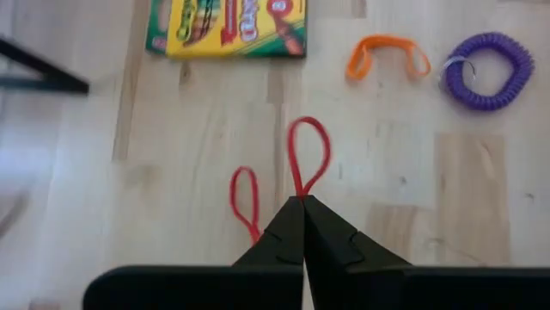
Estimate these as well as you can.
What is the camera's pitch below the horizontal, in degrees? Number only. 80
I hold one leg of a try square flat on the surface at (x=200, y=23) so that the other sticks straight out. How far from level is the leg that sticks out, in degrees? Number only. 89
